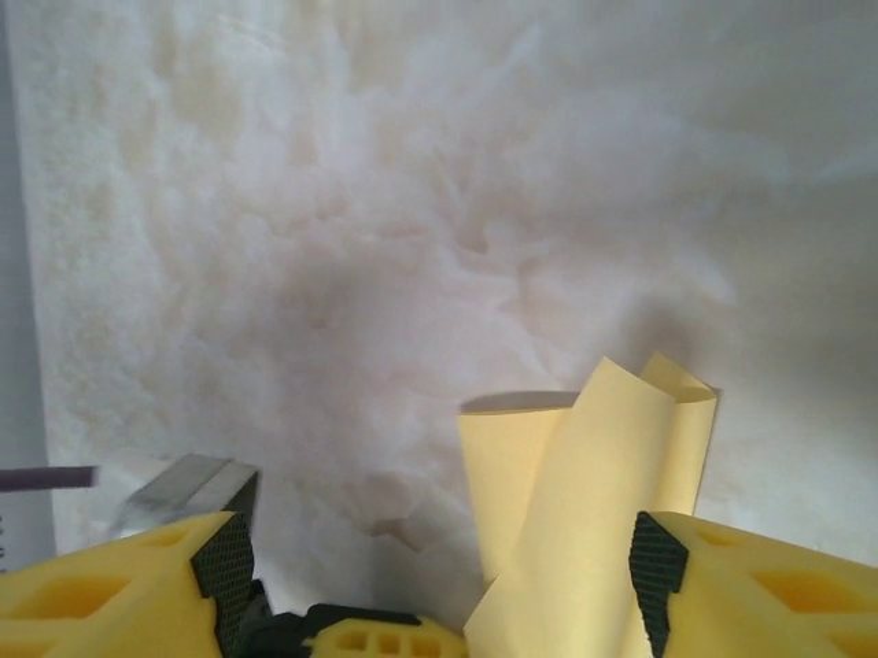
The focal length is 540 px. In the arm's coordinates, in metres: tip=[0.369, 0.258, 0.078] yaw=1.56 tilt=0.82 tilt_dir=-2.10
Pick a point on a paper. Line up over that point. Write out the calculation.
Paper: pixel (559, 501)
Spot straight below the gripper: (596, 462)
Error right in the picture: about -0.012 m
Error up in the picture: about -0.014 m
Picture right, in the arm's axes = (cos(yaw), sin(yaw)) = (cos(1.56), sin(1.56)) = (0.011, 1.000)
Picture up, in the arm's axes = (-sin(yaw), cos(yaw)) = (-1.000, 0.011)
Move = error right * picture right + error up * picture up = -0.012 * (0.011, 1.000) + (-0.014) * (-1.000, 0.011) = (0.014, -0.012) m
Goal = tip + move = (0.369, 0.258) + (0.014, -0.012) = (0.383, 0.246) m
Length of the move = sqrt(0.014^2 + (-0.012)^2) = 0.018 m
Lined up to begin with (within 0.02 m)? 0.018 < 0.02, so yes
